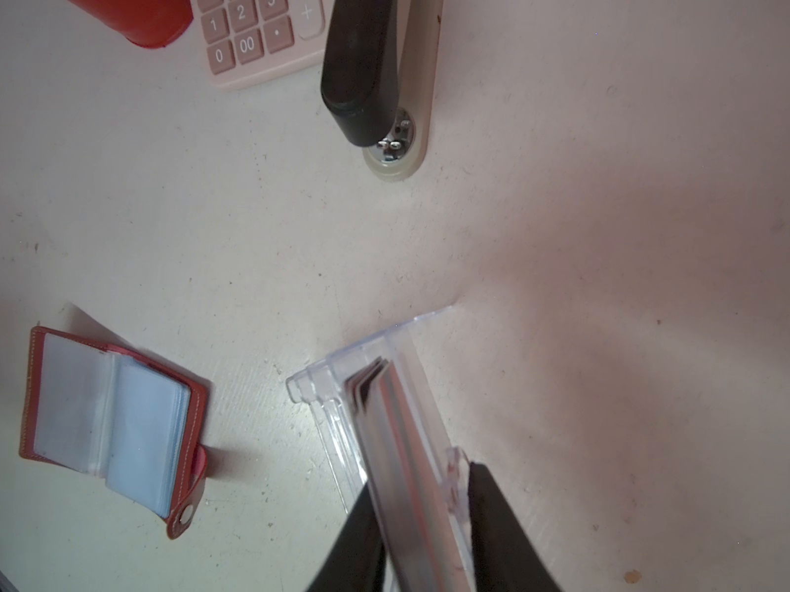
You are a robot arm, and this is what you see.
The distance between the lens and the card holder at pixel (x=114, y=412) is 255 millimeters.
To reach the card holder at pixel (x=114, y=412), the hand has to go left.
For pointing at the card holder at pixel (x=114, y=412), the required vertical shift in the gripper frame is down.
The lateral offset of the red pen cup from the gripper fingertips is 178 millimeters left.
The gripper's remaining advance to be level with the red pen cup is 216 millimeters.
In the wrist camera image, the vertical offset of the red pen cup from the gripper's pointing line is 140 millimeters up.
